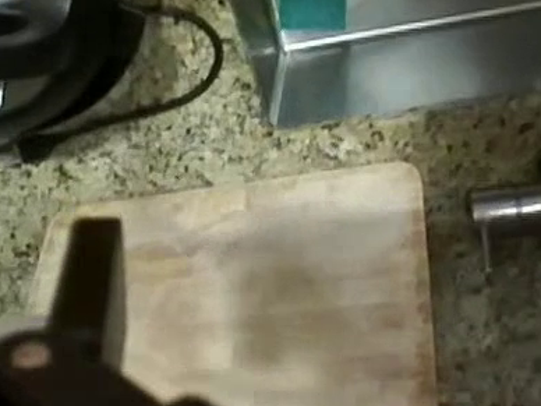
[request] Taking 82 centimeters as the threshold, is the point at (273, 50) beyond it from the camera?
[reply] Yep.
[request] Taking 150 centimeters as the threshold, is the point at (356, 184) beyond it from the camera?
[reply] Nope.
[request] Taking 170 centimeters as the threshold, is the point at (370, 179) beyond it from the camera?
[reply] Nope.
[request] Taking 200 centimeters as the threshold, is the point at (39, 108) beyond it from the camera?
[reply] Nope.
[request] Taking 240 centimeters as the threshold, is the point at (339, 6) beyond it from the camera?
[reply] Nope.
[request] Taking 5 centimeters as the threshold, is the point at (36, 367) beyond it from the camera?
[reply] Yep.
